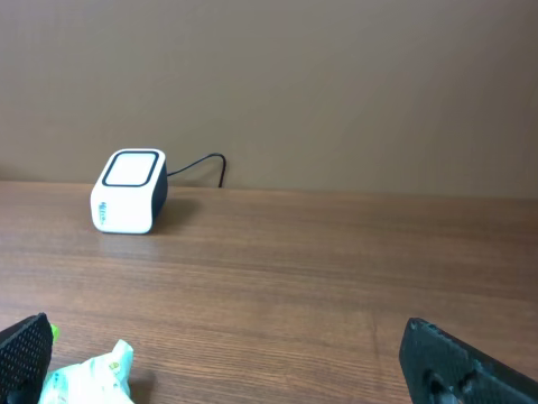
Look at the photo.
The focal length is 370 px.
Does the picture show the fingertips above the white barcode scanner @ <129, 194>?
no
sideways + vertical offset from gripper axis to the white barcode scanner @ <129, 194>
left 134 millimeters / down 126 millimeters
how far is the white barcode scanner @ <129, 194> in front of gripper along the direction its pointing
about 379 millimeters
